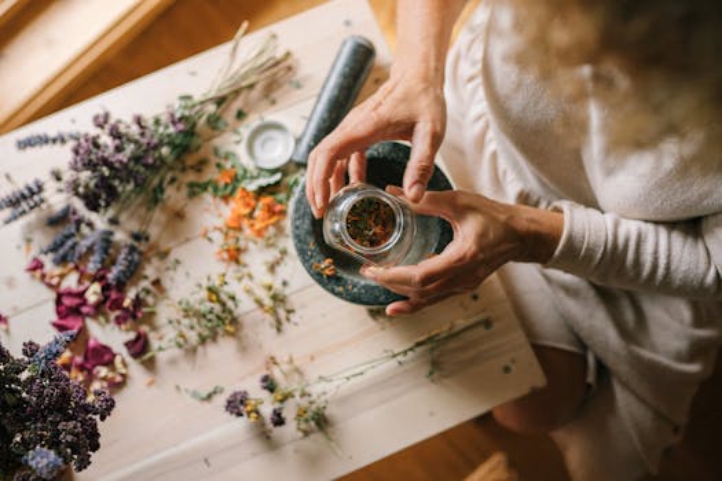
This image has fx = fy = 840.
A grasp on the glass jar requires a jaw opening of about 6.4 cm.
The distance from the camera to the glass jar is 75.0 cm.
Taking its longest dimension, the glass jar measures about 9.5 cm.
